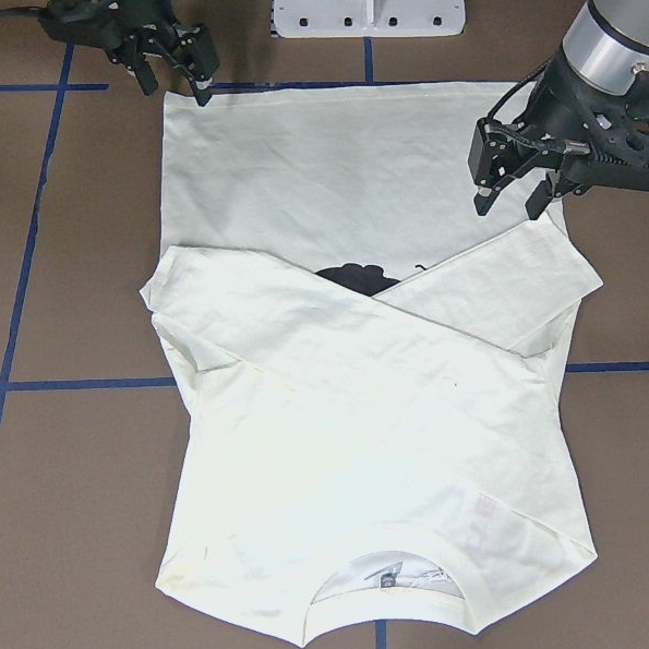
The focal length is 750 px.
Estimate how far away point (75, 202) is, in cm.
90.9
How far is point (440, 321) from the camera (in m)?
0.857
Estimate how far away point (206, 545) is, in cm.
74.1
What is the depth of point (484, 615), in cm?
72.7
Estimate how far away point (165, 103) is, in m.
0.963
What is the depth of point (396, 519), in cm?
76.9
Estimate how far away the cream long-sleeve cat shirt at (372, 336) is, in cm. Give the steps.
Edges: (364, 83), (381, 588)
Real span ≈ 61.2 cm
Span in pixels = sqrt((381 - 364)^2 + (588 - 83)^2) = 505 px
Distance = focal length * real span / span in pixels = 750 * 61.2 / 505 = 90.9 cm
